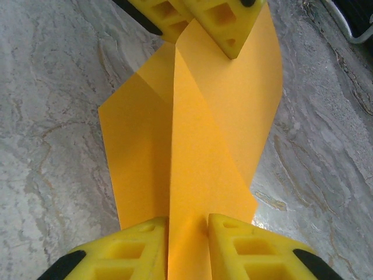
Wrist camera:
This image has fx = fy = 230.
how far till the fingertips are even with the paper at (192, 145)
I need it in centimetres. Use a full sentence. Moving straight along its axis, the tool tip reaches the level of the paper at (192, 145) after 0.7 cm.
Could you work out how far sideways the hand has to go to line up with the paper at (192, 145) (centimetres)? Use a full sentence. The sideways correction needed to align the end effector with the paper at (192, 145) is 0.1 cm right.
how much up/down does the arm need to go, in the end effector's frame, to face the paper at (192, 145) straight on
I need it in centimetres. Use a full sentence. In the eye-in-hand camera, the up/down gap between the gripper's aim and the paper at (192, 145) is 3.3 cm up.
